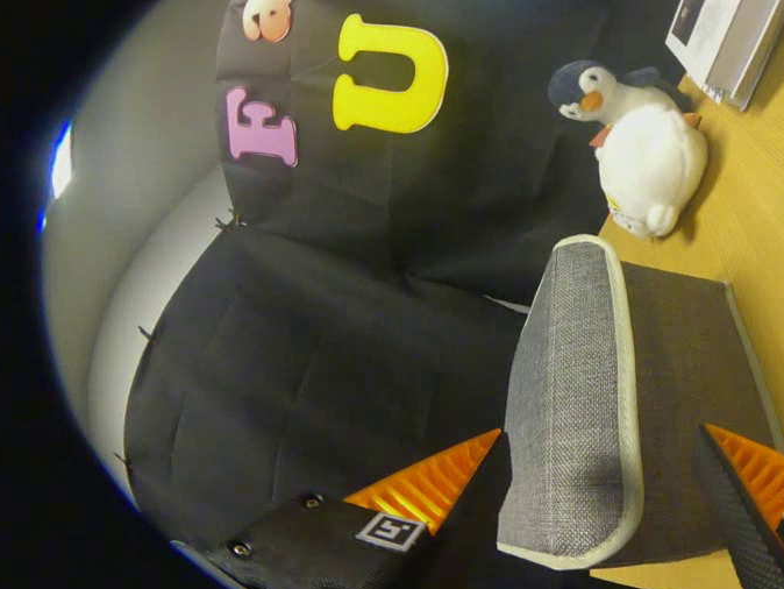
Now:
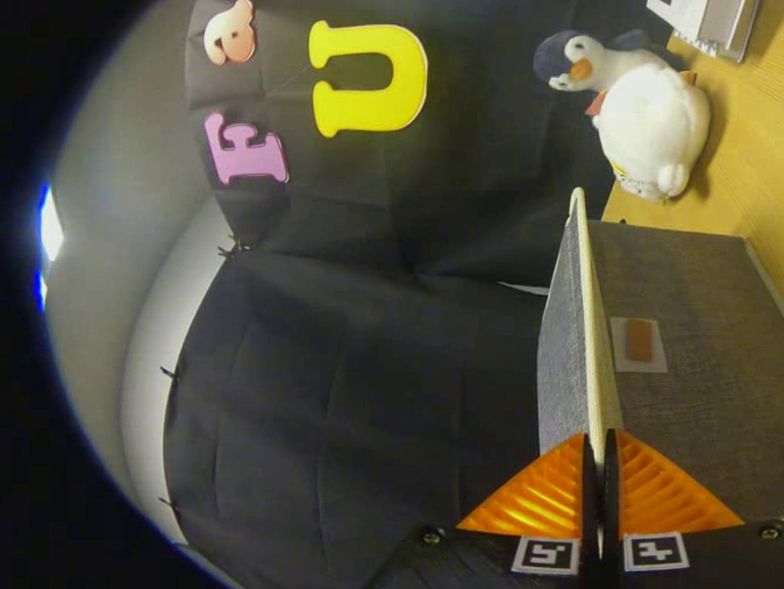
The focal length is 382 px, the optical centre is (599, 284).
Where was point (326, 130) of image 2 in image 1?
[340, 123]
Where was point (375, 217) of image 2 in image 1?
[373, 214]
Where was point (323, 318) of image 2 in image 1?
[307, 306]
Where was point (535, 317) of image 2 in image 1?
[513, 334]
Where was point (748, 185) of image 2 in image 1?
[731, 233]
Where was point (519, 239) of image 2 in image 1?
[508, 256]
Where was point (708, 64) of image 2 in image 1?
[713, 109]
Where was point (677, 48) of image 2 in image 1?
[687, 89]
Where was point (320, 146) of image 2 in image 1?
[332, 137]
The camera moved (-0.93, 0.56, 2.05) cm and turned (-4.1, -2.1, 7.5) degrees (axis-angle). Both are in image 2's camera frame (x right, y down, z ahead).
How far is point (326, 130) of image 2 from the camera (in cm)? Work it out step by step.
Match in image 1: (340, 123)
Lens distortion: too large to triangulate
Depth by eye ~ 68.3 cm
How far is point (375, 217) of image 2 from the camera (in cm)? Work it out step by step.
Match in image 1: (373, 214)
Lens distortion: too large to triangulate
Depth by eye ~ 92.9 cm
